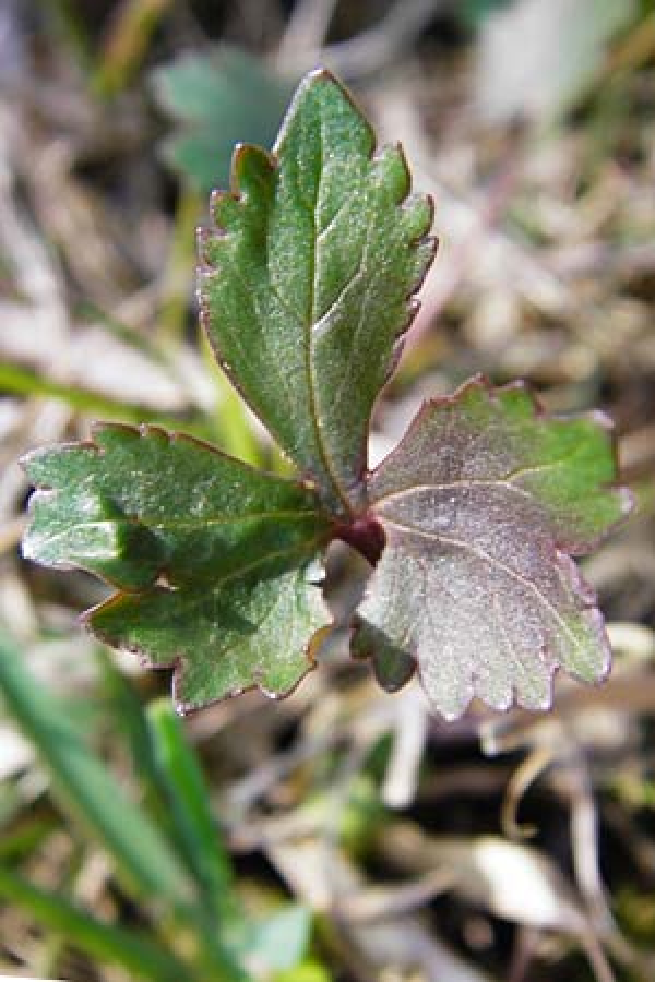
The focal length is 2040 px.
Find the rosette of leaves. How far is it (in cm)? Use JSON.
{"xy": [317, 402], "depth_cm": 12.9}
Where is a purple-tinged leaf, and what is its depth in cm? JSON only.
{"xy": [490, 551], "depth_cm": 12.2}
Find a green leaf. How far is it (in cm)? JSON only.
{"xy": [315, 280], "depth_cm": 12.7}
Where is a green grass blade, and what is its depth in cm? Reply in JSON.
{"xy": [191, 810], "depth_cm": 16.0}
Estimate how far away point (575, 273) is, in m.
0.21
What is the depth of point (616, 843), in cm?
17.1
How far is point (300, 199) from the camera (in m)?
0.13
